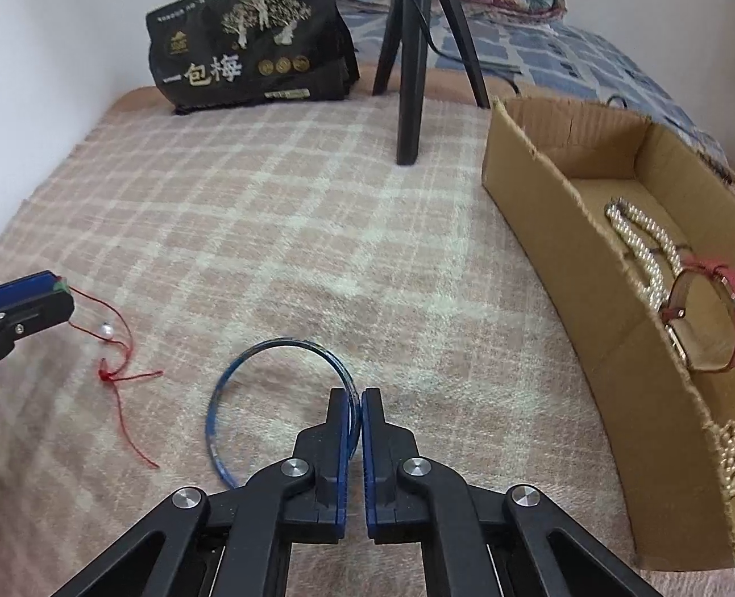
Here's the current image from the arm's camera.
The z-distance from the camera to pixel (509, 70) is 408 mm.
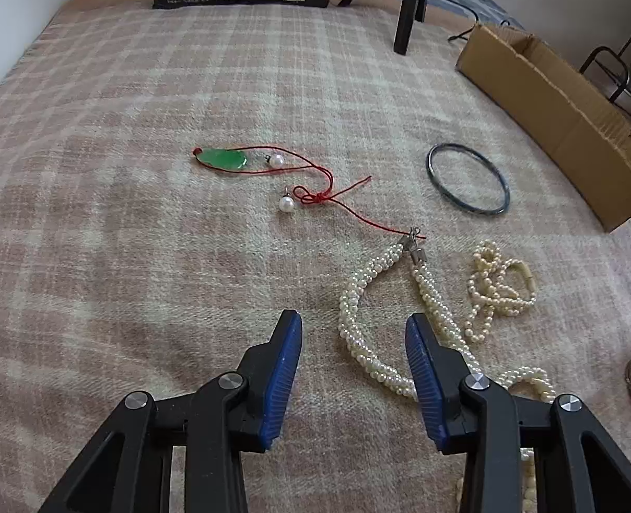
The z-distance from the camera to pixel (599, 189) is 205 mm.
